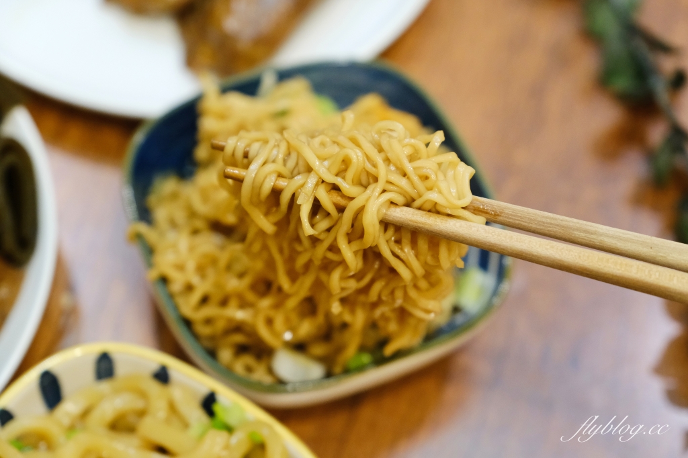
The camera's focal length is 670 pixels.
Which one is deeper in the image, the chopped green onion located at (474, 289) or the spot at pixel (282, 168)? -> chopped green onion located at (474, 289)
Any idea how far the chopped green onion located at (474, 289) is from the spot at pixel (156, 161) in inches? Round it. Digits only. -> 5
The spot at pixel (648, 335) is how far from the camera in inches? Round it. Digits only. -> 8
